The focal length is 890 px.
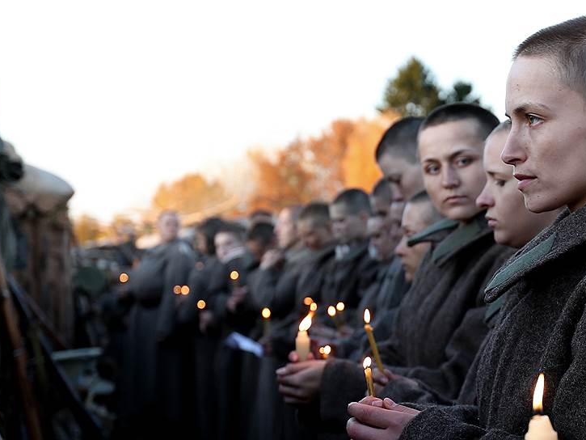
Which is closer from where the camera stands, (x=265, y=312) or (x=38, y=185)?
(x=265, y=312)

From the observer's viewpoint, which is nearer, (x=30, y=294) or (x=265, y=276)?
(x=265, y=276)

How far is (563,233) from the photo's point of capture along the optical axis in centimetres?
184

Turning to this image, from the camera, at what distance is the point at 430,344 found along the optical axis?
11.1 feet

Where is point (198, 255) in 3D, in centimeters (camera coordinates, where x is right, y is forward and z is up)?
(-159, 1494, -60)

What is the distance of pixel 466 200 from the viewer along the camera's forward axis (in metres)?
3.54

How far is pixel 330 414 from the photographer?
3.41m

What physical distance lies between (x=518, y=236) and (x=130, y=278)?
10.8 metres

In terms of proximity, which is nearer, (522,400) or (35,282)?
(522,400)

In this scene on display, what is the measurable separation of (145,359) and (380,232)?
6.84m

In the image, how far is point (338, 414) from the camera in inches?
134

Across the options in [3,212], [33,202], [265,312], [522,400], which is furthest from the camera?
[33,202]

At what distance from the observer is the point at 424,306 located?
3.51m

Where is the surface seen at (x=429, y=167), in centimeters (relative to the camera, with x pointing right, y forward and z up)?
(57, 373, 22)

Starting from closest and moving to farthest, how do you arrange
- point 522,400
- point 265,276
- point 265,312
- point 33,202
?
point 522,400, point 265,312, point 265,276, point 33,202

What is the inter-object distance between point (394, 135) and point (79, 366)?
4979 millimetres

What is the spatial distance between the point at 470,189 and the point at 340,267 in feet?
10.4

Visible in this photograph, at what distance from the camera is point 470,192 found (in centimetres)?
356

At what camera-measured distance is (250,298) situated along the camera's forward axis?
9.07 m

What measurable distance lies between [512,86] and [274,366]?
15.7 feet

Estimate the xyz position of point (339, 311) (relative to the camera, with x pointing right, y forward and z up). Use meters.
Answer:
(0.28, 5.41, -0.56)

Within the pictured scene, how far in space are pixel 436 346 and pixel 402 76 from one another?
1495 inches

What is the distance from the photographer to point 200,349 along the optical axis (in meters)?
10.8
